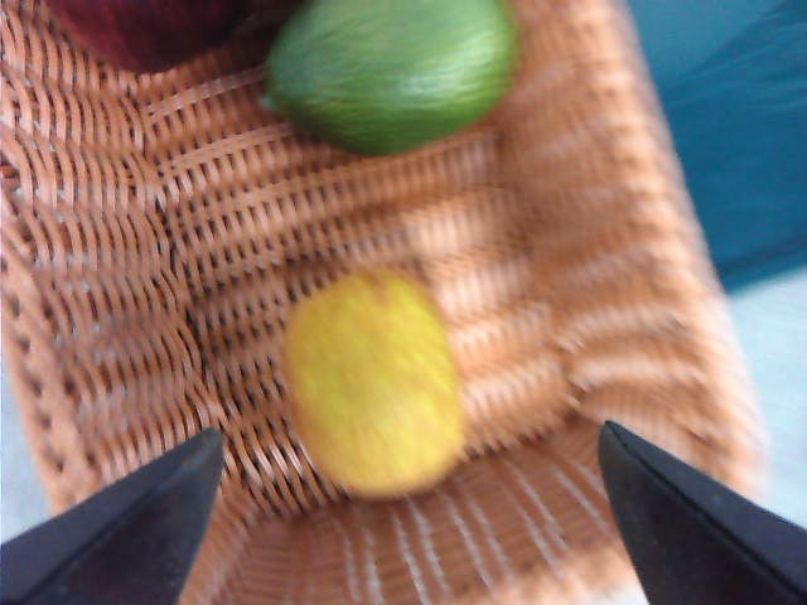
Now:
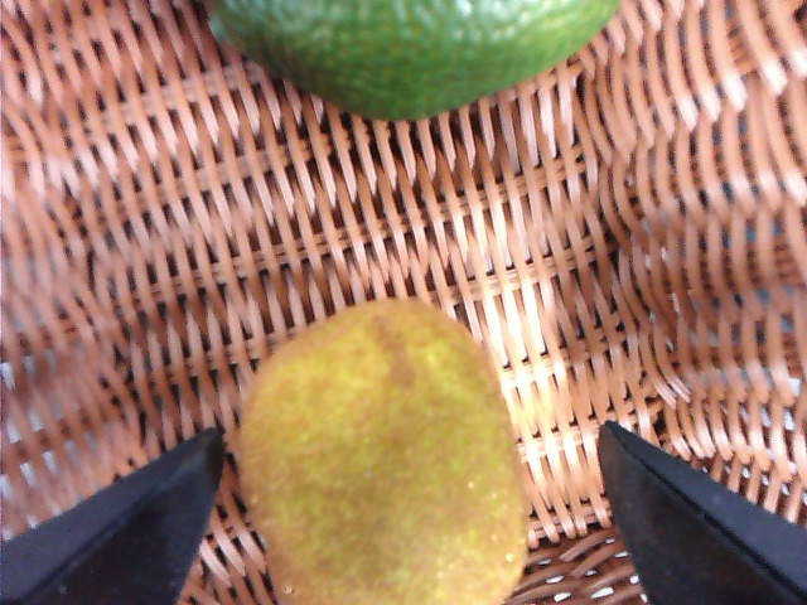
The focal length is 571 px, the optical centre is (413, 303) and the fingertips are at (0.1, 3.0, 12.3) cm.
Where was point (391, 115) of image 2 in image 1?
[375, 154]
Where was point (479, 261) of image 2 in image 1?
[438, 253]
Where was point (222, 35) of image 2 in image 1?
[271, 106]
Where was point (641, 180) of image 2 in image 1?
[542, 194]
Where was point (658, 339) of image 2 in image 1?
[559, 305]
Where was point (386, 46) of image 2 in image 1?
[370, 111]
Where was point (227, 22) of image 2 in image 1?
[277, 97]
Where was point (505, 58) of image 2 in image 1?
[443, 119]
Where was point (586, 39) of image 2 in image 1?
[493, 108]
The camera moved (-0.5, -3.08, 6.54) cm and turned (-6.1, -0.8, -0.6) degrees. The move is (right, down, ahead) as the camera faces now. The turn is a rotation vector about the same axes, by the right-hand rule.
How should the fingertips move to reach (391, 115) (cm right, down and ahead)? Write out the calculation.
Match in image 1: (375, 154)
Lens distortion: small
Corrected for the turn = (375, 154) rotated by (6.1, 0.8, 0.6) degrees = (384, 87)
Disparity in y = 87 - 115 = -28 px
Pixels from centre = 87 - 303 = -216 px
Depth = (focal length * move down - pixels from centre * move ahead) / disparity = (571 * (-3.08) - (-216) * 6.54) / (-28) = (-1758.68 - (-1412.64)) / (-28) = -346.04 / (-28) = 12.4 cm
Right of the camera = (x - centre x) * depth / focal length = (391 - 413) * 12.4 / 571 = -0.5 cm
Down from the camera = (y - centre y) * depth / focal length = (115 - 303) * 12.4 / 571 = -4.1 cm
Offset = (right, down, depth) - fingertips = (-0.5, -4.1, 12.4) - (0.1, 3.0, 12.3) = (-0.6, -7.1, 0.1) cm
If I closed now, would that point be between the fingertips? no
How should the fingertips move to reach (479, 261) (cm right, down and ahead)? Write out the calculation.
Match in image 1: (438, 253)
Lens distortion: small
Corrected for the turn = (438, 253) rotated by (6.1, 0.8, 0.6) degrees = (447, 191)
Disparity in y = 191 - 261 = -70 px
Pixels from centre = 191 - 303 = -112 px
Depth = (focal length * move down - pixels from centre * move ahead) / disparity = (571 * (-3.08) - (-112) * 6.54) / (-70) = (-1758.68 - (-732.48)) / (-70) = -1026.2 / (-70) = 14.7 cm
Right of the camera = (x - centre x) * depth / focal length = (479 - 413) * 14.7 / 571 = 1.7 cm
Down from the camera = (y - centre y) * depth / focal length = (261 - 303) * 14.7 / 571 = -1.1 cm
Offset = (right, down, depth) - fingertips = (1.7, -1.1, 14.7) - (0.1, 3.0, 12.3) = (1.6, -4.1, 2.4) cm
If I closed now, would that point be between the fingertips? no
